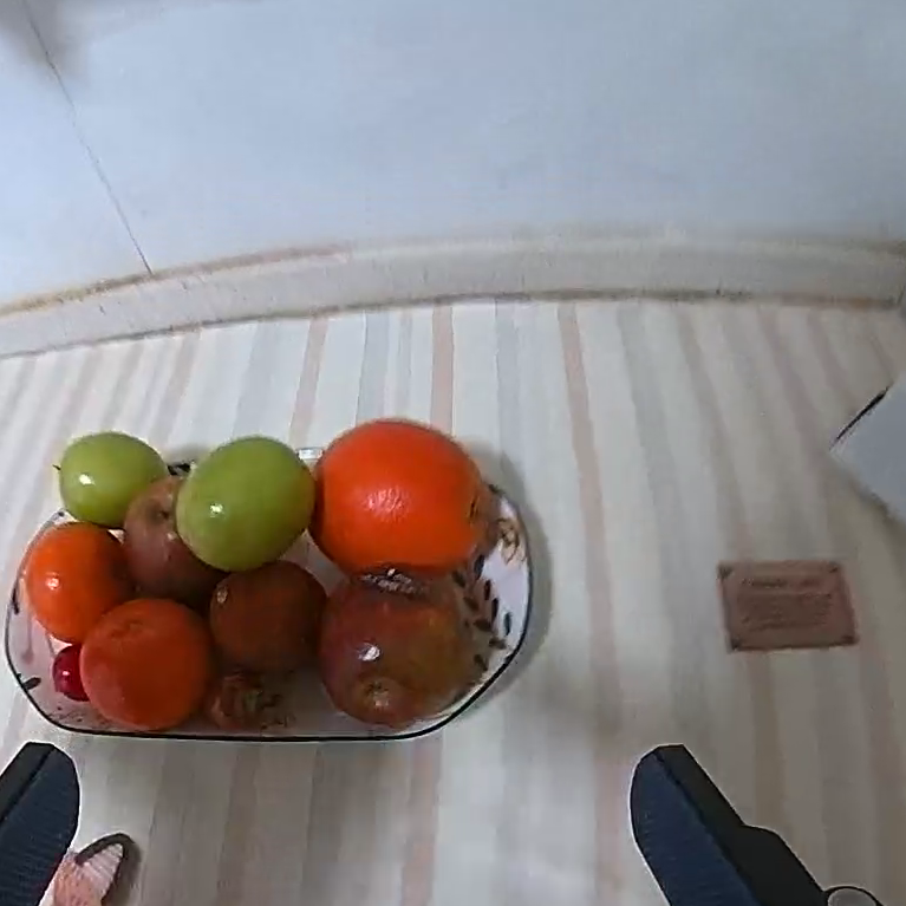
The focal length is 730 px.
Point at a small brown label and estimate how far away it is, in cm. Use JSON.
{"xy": [773, 603], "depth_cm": 32.8}
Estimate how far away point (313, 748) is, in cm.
33.8
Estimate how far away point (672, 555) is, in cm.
35.2
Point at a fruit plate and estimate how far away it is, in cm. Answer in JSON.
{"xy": [497, 586], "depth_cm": 34.2}
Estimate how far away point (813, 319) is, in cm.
41.7
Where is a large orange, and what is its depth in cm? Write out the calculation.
Location: (399, 496)
Opposite edges: (319, 496), (488, 496)
Apparent size = 488 − 319 = 169 px
Real size ≈ 7.5 cm
Distance from the camera = focal length × real size ÷ apparent size = 730 × 7.5 ÷ 169 = 32.4 cm
